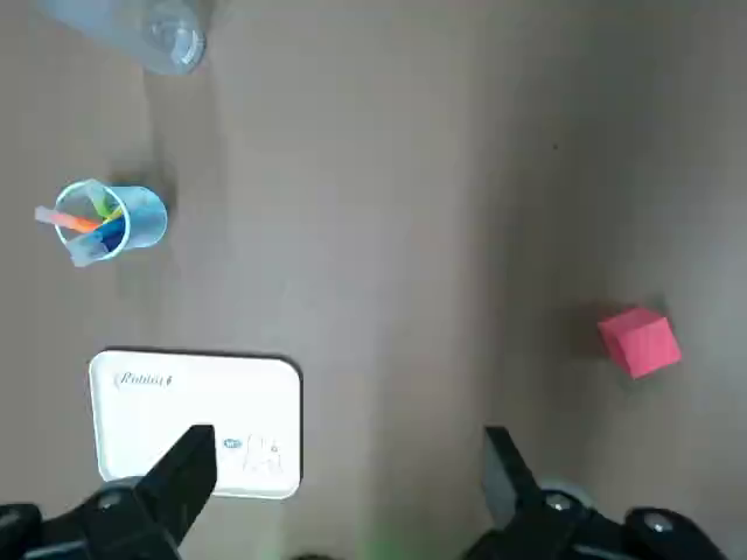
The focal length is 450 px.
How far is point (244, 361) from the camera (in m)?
0.64
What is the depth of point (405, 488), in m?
0.67
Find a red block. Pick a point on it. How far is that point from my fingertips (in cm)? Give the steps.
Where the fingertips would meet: pixel (351, 433), depth ≈ 15.6 cm
Red block: pixel (639, 341), depth ≈ 55.3 cm
Forward = object depth - fingertip depth = 55.3 - 15.6 = 39.7 cm
Right of the fingertips ≈ 33.3 cm
Down from the fingertips ≈ 1.7 cm
Straight-line distance = sqrt(forward^2 + right^2 + down^2) = sqrt(39.7^2 + 33.3^2 + 1.7^2) = 51.8 cm
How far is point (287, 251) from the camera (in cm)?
60.9
